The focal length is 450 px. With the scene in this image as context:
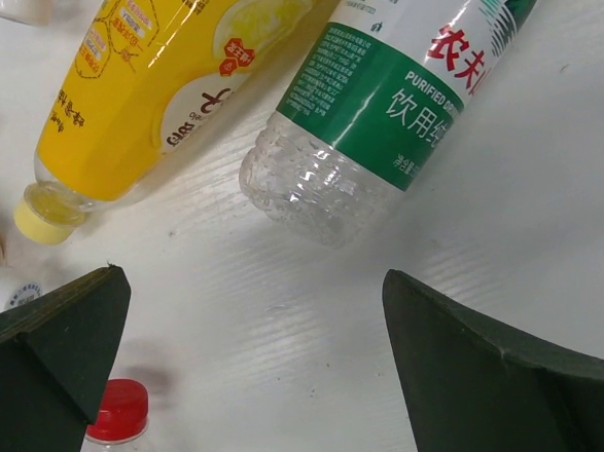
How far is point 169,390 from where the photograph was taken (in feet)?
0.825

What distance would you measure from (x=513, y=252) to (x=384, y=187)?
0.087 meters

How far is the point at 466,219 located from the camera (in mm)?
214

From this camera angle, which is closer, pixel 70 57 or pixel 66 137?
pixel 66 137

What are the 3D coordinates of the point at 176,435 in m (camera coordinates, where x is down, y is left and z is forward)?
(0.123, 0.074, 0.255)

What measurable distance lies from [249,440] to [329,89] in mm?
196

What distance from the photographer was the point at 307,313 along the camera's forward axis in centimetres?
23.2

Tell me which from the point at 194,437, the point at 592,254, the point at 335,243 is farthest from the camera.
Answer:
the point at 194,437

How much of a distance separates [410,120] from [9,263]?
24.2 centimetres

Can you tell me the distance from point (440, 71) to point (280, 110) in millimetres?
57

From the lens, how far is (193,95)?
0.578 ft

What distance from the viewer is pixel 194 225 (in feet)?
0.769

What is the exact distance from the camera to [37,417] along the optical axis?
0.294 ft

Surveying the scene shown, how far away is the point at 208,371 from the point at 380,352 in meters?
0.095

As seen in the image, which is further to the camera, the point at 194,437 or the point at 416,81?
the point at 194,437

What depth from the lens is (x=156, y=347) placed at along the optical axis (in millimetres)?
248

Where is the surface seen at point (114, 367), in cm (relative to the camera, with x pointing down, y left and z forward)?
(8.4, 11.1, 25.5)

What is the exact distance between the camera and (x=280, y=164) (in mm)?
163

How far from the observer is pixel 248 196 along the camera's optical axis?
0.172m

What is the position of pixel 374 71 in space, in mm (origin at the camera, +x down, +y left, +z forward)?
(-52, -24, 151)

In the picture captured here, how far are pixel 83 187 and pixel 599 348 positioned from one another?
0.810 feet

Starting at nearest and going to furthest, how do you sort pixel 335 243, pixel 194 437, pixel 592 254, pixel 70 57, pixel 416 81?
pixel 416 81 → pixel 335 243 → pixel 592 254 → pixel 70 57 → pixel 194 437

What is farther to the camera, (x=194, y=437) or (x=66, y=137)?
(x=194, y=437)
